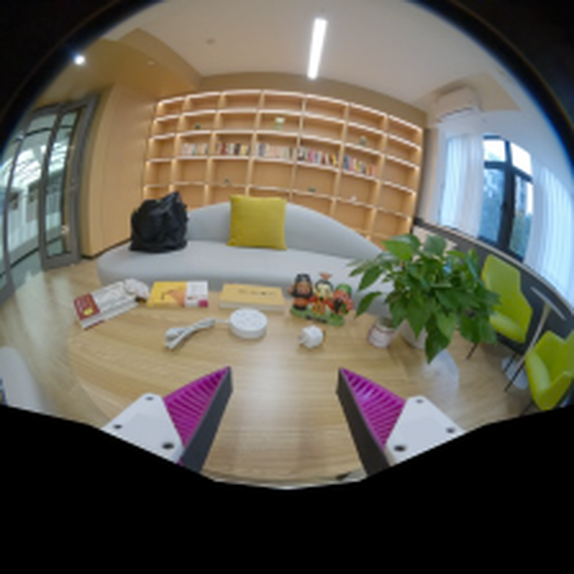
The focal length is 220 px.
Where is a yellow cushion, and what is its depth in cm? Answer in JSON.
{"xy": [254, 221], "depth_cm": 145.0}
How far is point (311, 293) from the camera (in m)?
0.681
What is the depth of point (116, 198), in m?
1.974
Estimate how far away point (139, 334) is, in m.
0.471
